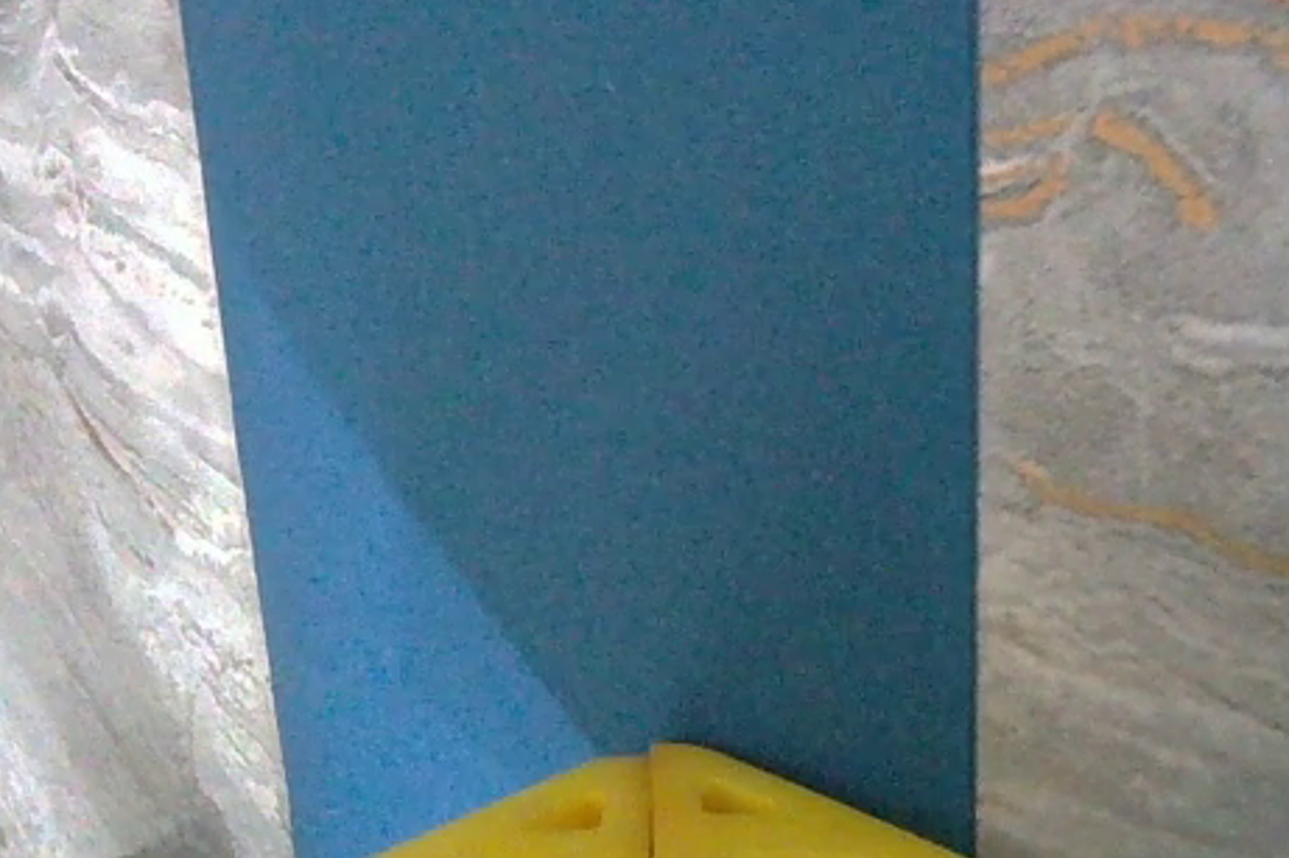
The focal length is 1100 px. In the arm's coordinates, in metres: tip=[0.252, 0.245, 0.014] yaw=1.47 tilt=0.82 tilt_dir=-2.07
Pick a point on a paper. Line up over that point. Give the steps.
Paper: at (610, 258)
Going straight down, the gripper lands at: (671, 798)
Offset right in the image ≈ -0.004 m
Offset up in the image ≈ 0.046 m
Image right, in the arm's axes = (cos(yaw), sin(yaw)) = (cos(1.47), sin(1.47)) = (0.101, 0.995)
Image up, in the arm's axes = (-sin(yaw), cos(yaw)) = (-0.995, 0.101)
Move = offset right · image right + offset up · image up = -0.004 · (0.101, 0.995) + 0.046 · (-0.995, 0.101) = (-0.046, 0.001) m
Target = tip + move = (0.252, 0.245) + (-0.046, 0.001) = (0.206, 0.246) m
Distance to move = √((-0.046)² + 0.001²) = 0.046 m
Lined up already (within 0.02 m)? 0.046 ≥ 0.02, so no
